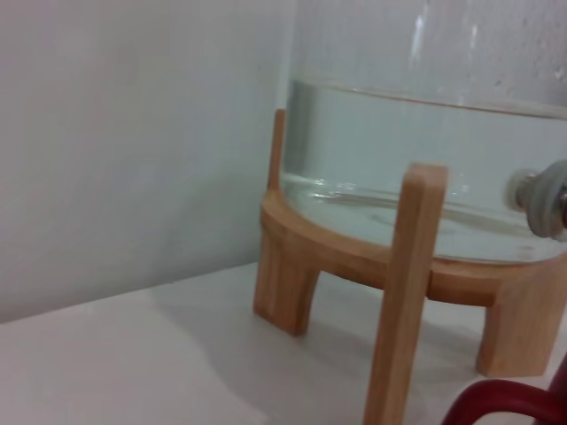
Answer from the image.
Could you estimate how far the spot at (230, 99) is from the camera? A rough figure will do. 410mm.
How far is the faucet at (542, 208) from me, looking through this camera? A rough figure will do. 223mm.
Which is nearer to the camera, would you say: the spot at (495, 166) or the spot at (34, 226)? The spot at (495, 166).
